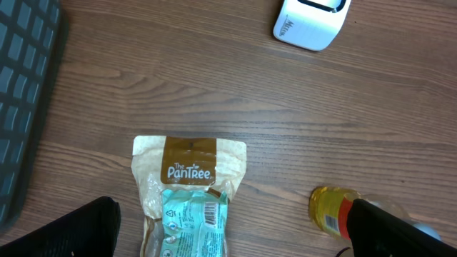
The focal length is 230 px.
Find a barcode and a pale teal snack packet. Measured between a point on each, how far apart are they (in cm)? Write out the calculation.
Barcode: at (211, 206), depth ~ 27.1 cm
Pale teal snack packet: at (194, 218), depth ~ 27.0 cm
Gap across the image ~ 2.4 cm
Depth gap = 27.1 - 27.0 = 0.1 cm
Distance = sqrt(gap across the image**2 + depth gap**2) = sqrt(2.4**2 + 0.1**2) = 2.4 cm
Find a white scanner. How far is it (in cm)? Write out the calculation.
Position in the image: (310, 21)
Edges: (275, 25), (341, 25)
Span in pixels = 341 - 275 = 66 px
Physical span ~ 9.2 cm
Distance = focal length * physical span / span in pixels = 230 * 9.2 / 66 = 32.1 cm
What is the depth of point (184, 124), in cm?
34.3
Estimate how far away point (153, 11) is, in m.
0.366
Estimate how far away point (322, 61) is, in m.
0.378
